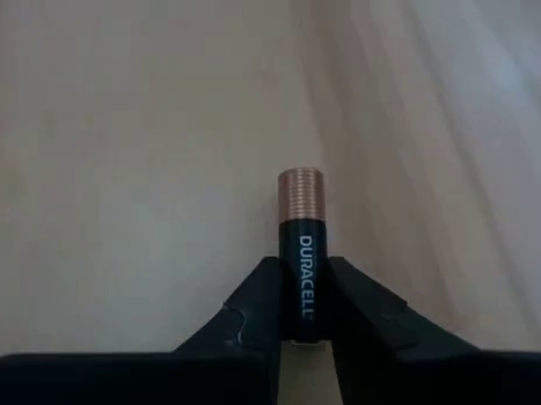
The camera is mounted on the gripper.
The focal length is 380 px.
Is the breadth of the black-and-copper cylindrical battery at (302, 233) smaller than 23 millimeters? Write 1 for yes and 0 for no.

1

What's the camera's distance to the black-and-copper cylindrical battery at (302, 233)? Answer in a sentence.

From where the picture was taken, the black-and-copper cylindrical battery at (302, 233) is about 0.099 meters away.

